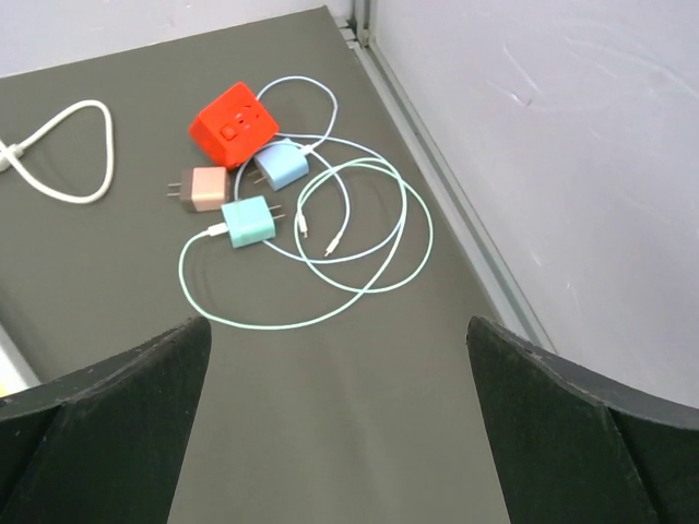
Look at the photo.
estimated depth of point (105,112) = 19.8 inches
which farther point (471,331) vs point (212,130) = point (212,130)
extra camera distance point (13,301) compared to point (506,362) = 11.1 inches
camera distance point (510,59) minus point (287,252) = -3.1 inches
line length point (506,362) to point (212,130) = 14.7 inches
